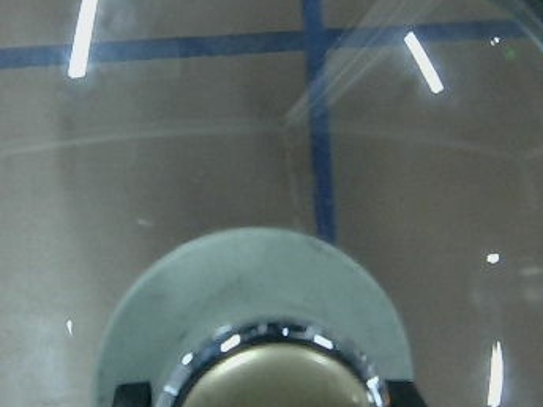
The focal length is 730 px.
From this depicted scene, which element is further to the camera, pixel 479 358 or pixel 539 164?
pixel 479 358

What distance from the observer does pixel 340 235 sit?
1.240ft

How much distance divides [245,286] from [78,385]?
0.26 meters

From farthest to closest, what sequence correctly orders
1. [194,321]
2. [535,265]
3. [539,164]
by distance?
[535,265]
[539,164]
[194,321]

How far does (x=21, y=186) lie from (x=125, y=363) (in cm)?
23.8

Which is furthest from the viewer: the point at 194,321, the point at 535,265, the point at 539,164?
the point at 535,265

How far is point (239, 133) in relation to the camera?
1.203ft

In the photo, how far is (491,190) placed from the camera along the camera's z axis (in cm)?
37.7

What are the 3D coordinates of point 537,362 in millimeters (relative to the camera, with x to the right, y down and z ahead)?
(136, 81, 395)

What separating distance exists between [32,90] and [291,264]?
0.25 metres

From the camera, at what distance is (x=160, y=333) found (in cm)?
14.5

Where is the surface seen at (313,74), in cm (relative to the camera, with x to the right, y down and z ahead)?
(2.1, -6.5, 36.6)

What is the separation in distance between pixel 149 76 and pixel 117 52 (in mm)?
20

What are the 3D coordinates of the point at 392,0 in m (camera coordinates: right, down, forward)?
(0.055, -0.094, 0.337)

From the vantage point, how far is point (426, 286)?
0.39 metres

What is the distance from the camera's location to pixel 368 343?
0.509ft

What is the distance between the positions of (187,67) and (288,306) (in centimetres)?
23.6

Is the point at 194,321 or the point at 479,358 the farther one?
the point at 479,358

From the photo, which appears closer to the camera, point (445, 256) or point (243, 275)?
point (243, 275)

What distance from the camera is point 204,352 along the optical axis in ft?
0.42

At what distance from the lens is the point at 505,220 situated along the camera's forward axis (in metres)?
0.38

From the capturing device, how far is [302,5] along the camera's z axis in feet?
1.19

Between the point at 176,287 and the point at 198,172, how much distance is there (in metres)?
0.22
